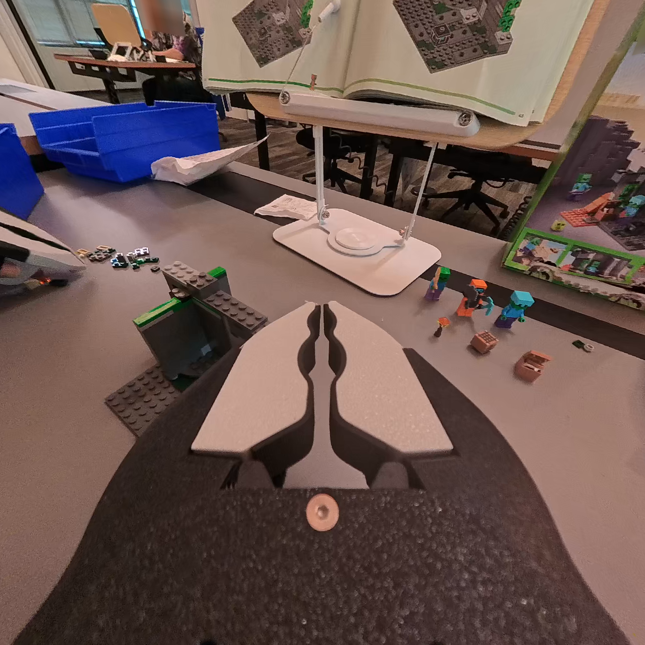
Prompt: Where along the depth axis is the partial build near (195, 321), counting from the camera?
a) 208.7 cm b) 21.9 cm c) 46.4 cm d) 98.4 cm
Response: b

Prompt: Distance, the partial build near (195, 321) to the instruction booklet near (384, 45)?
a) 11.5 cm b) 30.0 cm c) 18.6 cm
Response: b

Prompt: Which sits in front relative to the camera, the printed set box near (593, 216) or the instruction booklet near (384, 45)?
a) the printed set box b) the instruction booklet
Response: b

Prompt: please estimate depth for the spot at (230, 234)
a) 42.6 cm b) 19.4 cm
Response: a

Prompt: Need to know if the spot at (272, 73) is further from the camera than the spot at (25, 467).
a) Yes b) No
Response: a

